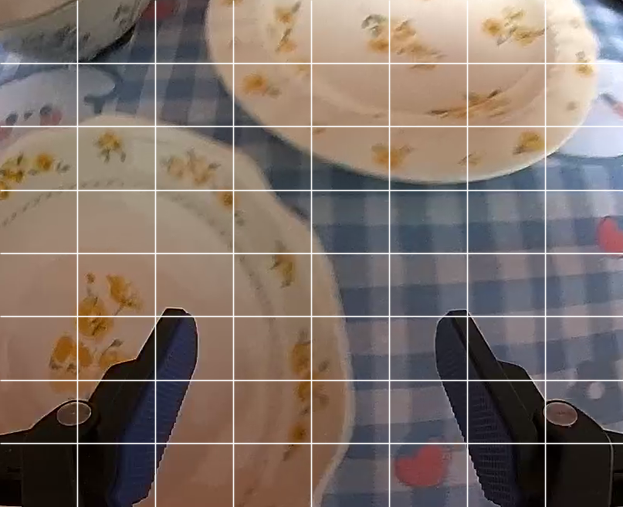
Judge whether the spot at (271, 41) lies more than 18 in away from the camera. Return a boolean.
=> false
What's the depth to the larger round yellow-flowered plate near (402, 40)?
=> Looks like 9.2 in.
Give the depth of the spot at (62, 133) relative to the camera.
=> 7.4 in, roughly.
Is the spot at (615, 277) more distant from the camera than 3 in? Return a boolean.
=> true
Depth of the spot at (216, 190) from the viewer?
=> Around 7.3 in.
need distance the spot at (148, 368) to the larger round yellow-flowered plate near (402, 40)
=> Around 8.5 in.
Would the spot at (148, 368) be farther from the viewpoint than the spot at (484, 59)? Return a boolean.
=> false
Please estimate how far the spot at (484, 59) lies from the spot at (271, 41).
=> Best guess: 4.5 in.
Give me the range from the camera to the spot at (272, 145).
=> 8.8 in, roughly.
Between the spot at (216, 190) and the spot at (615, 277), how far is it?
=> It comes to 7.4 in.
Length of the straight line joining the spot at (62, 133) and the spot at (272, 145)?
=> Just about 4.0 in.
